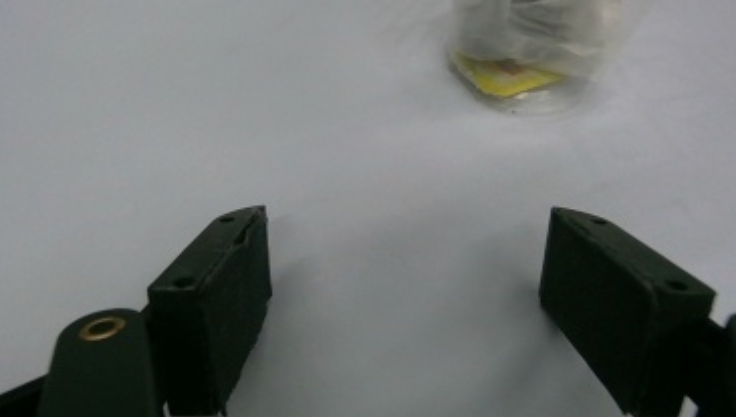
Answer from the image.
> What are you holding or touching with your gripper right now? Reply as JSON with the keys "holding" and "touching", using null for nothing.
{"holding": null, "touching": null}
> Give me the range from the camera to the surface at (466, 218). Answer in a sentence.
The camera's distance to the surface at (466, 218) comes out to 12 cm.
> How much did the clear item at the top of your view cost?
I can't tell its price from a photo.
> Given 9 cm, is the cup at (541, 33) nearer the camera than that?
no
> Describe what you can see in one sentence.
Two dark gripper jaws are open above a plain pale surface, with a clear, see-through item that has something yellow at its base partly visible at the top right.
